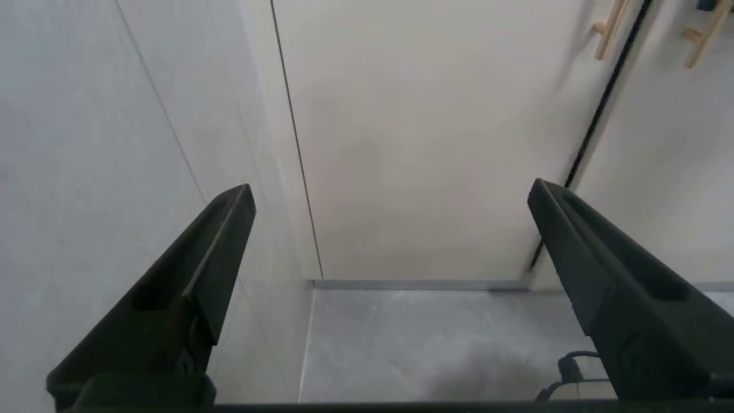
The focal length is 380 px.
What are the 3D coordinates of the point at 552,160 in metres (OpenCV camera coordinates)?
(0.263, -0.070, 0.526)

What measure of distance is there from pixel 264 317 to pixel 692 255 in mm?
761

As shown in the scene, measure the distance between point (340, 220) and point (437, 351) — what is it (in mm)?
341

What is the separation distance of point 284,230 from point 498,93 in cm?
34.7

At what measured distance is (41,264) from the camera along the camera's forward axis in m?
0.16

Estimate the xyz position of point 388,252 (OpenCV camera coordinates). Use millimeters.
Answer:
(41, 76, 669)

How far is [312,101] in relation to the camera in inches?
18.30

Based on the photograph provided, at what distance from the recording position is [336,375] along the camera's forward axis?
703 millimetres

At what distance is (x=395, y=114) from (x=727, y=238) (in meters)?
0.65

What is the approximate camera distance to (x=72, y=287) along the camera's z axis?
0.566 ft

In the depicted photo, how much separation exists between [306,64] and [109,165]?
0.29 meters

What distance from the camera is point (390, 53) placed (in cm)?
41.9

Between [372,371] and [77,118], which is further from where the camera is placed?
[372,371]

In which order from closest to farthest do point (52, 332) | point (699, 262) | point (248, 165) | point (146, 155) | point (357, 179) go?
point (52, 332)
point (146, 155)
point (248, 165)
point (357, 179)
point (699, 262)

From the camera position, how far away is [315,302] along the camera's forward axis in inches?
31.59

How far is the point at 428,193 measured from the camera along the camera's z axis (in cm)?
56.9

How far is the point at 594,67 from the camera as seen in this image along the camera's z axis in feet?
1.41

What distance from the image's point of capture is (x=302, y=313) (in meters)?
0.69

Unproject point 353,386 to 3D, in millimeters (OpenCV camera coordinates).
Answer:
(-21, 324, 691)

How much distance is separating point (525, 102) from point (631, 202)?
28.1cm

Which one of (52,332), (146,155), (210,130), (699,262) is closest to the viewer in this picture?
(52,332)

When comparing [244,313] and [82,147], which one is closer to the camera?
[82,147]
